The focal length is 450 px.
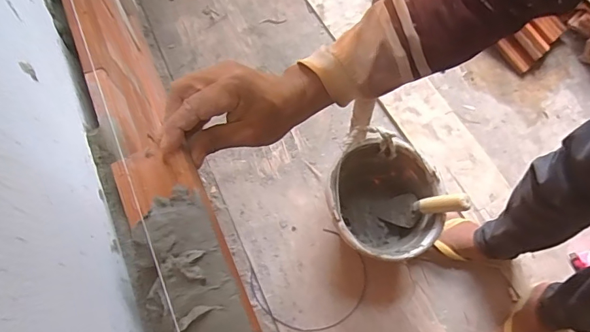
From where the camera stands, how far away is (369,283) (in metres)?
1.026

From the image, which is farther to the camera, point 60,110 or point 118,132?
point 118,132

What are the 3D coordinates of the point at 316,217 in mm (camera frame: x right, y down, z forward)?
(51, 123, 1078)

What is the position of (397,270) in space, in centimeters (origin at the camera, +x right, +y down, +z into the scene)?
(23.6, 24.0, 103.2)

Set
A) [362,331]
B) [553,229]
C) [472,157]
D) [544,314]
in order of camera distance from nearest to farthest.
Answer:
[553,229] → [544,314] → [362,331] → [472,157]

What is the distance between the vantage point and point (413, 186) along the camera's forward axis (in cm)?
99.8

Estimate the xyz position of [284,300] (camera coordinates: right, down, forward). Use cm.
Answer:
(-2.4, 30.3, 100.7)

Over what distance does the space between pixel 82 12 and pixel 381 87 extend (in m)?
0.311

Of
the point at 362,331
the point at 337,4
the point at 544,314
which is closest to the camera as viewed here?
the point at 544,314

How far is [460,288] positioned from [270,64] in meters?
0.732

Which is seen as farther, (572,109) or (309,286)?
(572,109)

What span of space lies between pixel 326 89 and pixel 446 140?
32.24 inches

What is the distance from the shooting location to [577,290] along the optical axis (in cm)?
83.9

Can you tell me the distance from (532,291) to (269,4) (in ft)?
3.251

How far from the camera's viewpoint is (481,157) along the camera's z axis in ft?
3.688

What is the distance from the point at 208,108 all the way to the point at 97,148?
12.4cm

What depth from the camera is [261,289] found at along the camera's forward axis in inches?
40.00

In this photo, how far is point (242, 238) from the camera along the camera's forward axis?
3.485ft

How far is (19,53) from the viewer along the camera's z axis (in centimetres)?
32.6

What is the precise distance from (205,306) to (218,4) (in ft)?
3.607

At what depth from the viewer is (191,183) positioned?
14.28 inches

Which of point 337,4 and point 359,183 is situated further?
point 337,4

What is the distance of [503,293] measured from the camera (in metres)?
1.030
